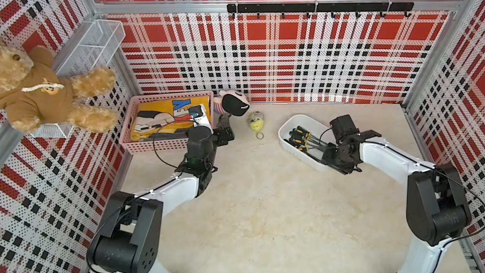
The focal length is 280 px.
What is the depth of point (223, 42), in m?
1.053
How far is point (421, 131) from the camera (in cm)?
119.5
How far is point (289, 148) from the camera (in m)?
1.024
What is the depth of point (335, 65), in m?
1.150
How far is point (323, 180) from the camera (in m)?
1.007
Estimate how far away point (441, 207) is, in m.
0.516
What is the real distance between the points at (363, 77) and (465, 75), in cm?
36.2
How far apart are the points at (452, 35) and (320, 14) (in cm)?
46.7
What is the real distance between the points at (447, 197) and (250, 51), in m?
0.808
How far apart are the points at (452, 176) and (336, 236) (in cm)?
45.6
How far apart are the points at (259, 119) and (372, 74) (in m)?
0.512
